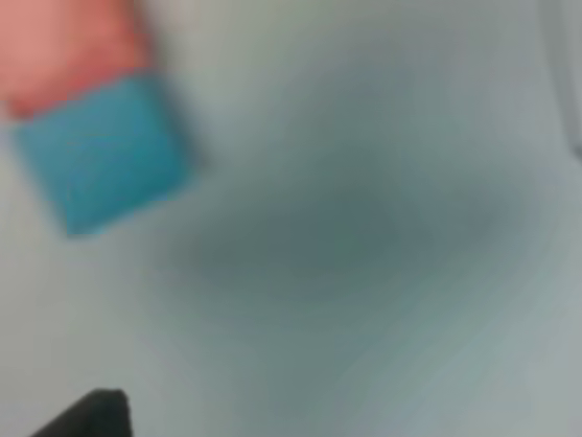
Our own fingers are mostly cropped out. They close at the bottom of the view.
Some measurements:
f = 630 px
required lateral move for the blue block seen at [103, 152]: left
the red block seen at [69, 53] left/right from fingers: left 9.1 cm
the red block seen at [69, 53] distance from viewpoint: 21.1 cm
